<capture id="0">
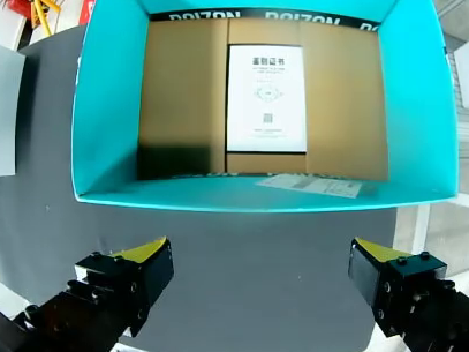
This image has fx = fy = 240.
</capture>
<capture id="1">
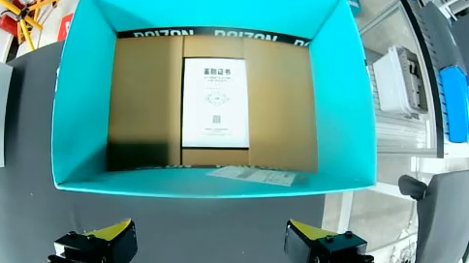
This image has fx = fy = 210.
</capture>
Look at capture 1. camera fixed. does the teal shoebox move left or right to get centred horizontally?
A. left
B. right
B.
